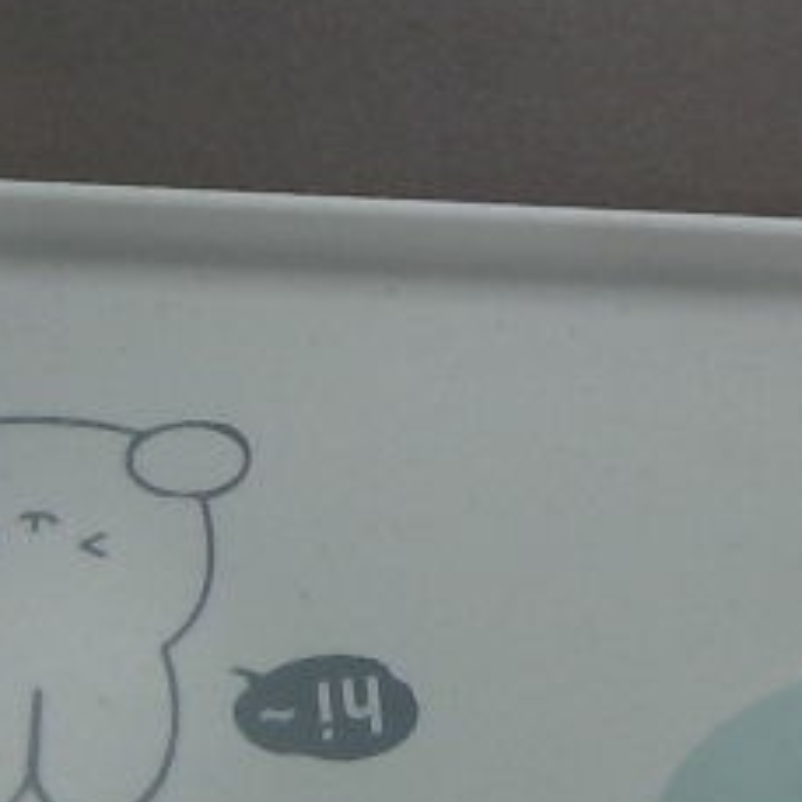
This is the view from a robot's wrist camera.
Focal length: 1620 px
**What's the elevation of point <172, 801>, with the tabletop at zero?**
0.000 meters

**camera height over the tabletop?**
0.266 meters

